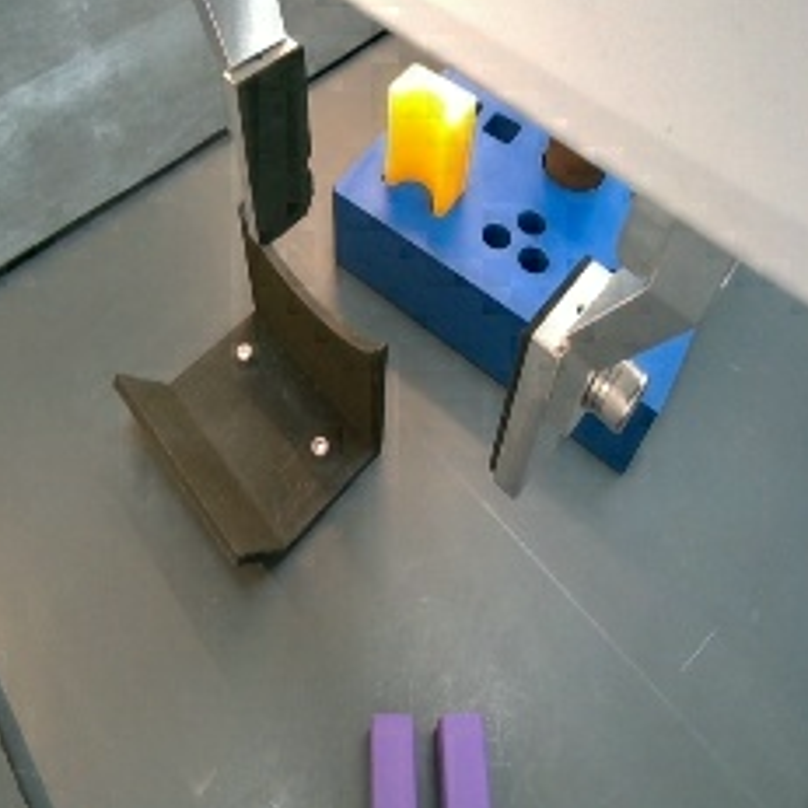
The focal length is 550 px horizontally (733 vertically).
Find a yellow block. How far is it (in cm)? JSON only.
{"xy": [431, 120], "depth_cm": 33.9}
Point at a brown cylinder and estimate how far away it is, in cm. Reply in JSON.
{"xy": [564, 166], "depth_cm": 36.2}
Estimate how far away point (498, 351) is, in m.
0.35
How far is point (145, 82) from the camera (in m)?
0.44
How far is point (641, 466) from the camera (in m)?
0.34
